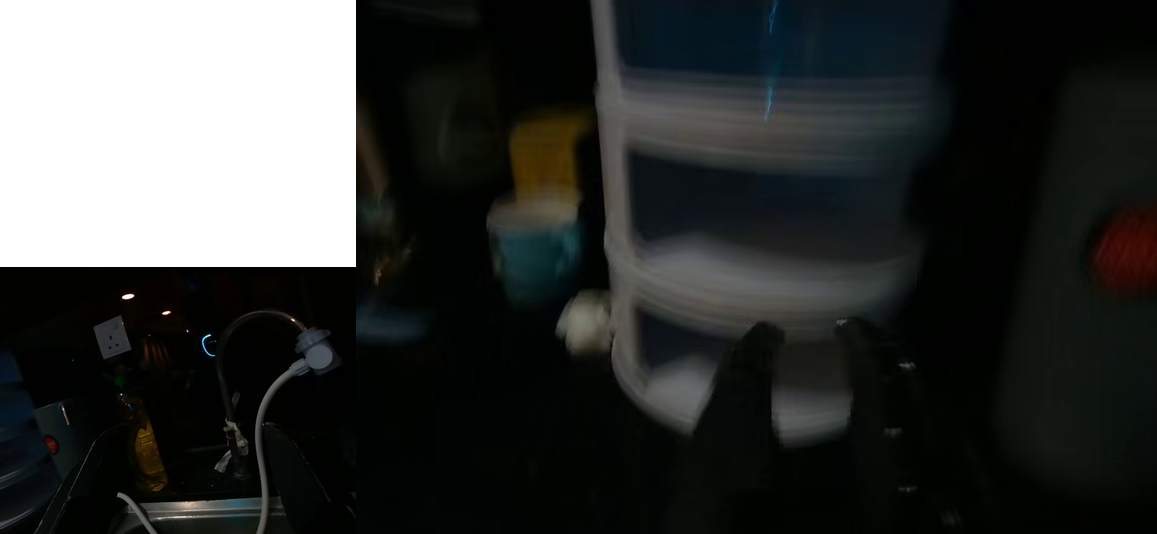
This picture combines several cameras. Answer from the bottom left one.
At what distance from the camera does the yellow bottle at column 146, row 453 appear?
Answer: Roughly 19.3 in.
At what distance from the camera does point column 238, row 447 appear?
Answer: Roughly 15.3 in.
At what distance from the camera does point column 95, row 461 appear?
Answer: Roughly 2.9 in.
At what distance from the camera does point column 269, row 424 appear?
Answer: Roughly 3.8 in.
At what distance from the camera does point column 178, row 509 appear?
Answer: Roughly 17.4 in.
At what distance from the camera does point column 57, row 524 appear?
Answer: Roughly 2.3 in.
